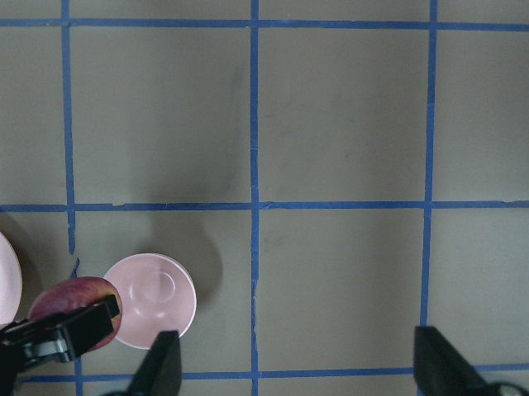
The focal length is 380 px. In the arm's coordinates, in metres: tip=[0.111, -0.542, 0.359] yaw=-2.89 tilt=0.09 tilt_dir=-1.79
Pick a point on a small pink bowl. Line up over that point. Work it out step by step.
Small pink bowl: at (154, 288)
Where the gripper would land: (266, 235)
Error right in the picture: about -0.154 m
Error up in the picture: about -0.070 m
Picture right, in the arm's axes = (cos(yaw), sin(yaw)) = (cos(-2.89), sin(-2.89)) = (-0.969, -0.249)
Picture up, in the arm's axes = (-sin(yaw), cos(yaw)) = (0.249, -0.969)
Move = error right * picture right + error up * picture up = -0.154 * (-0.969, -0.249) + (-0.070) * (0.249, -0.969) = (0.132, 0.106) m
New position = tip + move = (0.111, -0.542) + (0.132, 0.106) = (0.243, -0.436) m
Distance to move = sqrt(0.132^2 + 0.106^2) = 0.169 m
Already lined up (within 0.02 m)? 0.169 >= 0.02, so no
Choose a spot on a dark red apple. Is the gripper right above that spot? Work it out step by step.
Dark red apple: at (70, 294)
Where the gripper would land: (266, 235)
Error right in the picture: about -0.193 m
Error up in the picture: about -0.035 m
Picture right, in the arm's axes = (cos(yaw), sin(yaw)) = (cos(-2.89), sin(-2.89)) = (-0.969, -0.249)
Picture up, in the arm's axes = (-sin(yaw), cos(yaw)) = (0.249, -0.969)
Move = error right * picture right + error up * picture up = -0.193 * (-0.969, -0.249) + (-0.035) * (0.249, -0.969) = (0.178, 0.082) m
New position = tip + move = (0.111, -0.542) + (0.178, 0.082) = (0.289, -0.460) m
Distance to move = sqrt(0.178^2 + 0.082^2) = 0.196 m
Lined up (within 0.02 m)? 0.196 >= 0.02, so no
